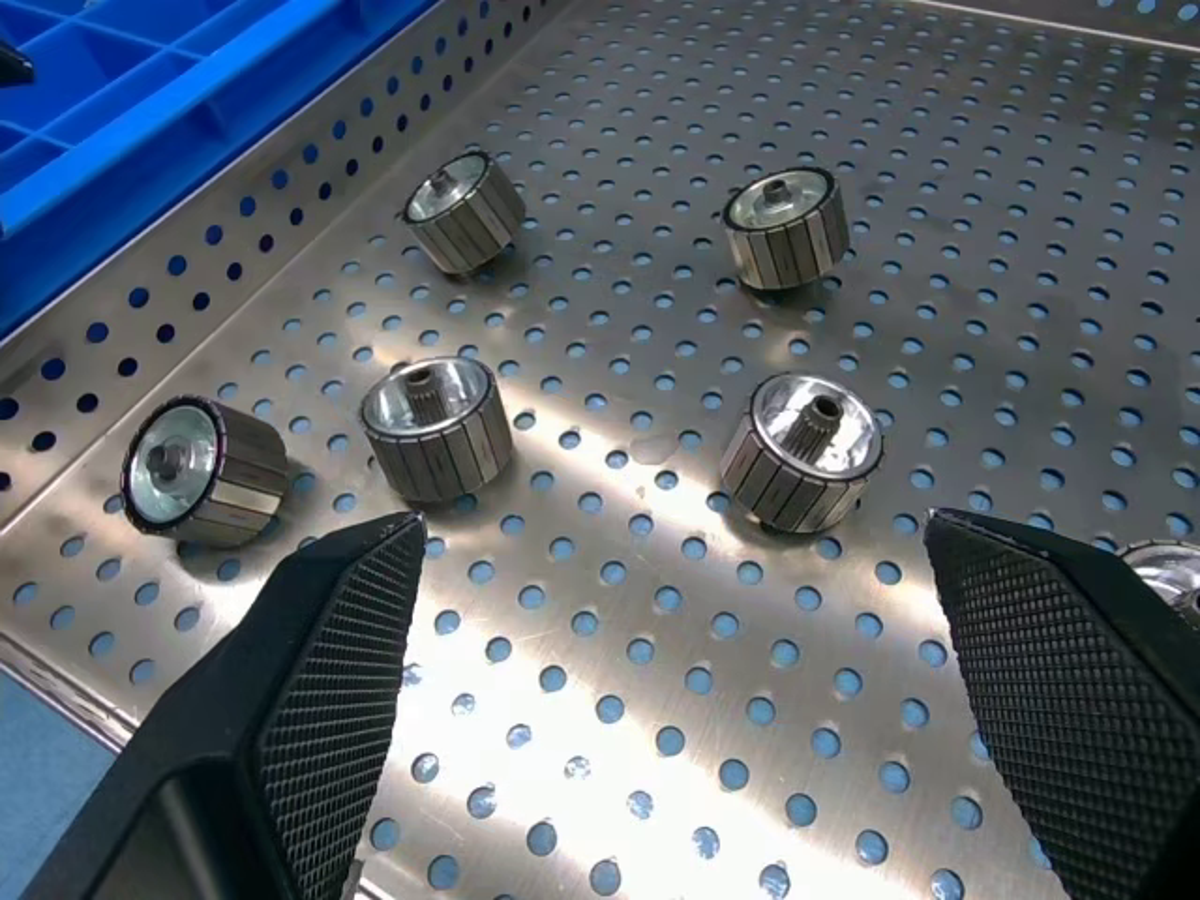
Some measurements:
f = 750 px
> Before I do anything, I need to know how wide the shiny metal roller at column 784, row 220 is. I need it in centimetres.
4
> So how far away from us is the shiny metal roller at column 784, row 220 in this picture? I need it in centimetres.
23
